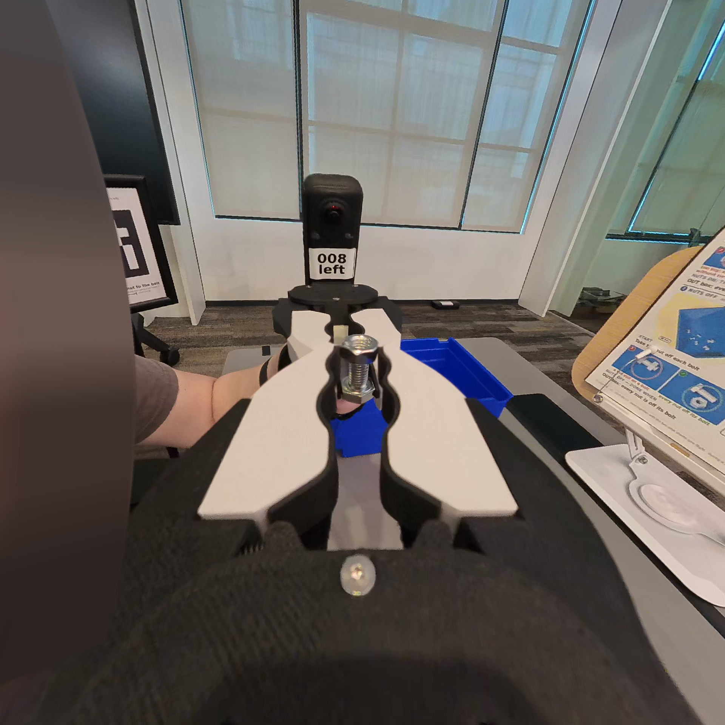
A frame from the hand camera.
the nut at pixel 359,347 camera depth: 0.14 meters
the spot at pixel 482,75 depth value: 2.47 meters
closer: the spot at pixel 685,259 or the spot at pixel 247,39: The spot at pixel 685,259
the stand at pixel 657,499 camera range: 0.44 meters
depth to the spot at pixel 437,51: 2.33 meters
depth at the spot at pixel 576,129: 2.75 meters
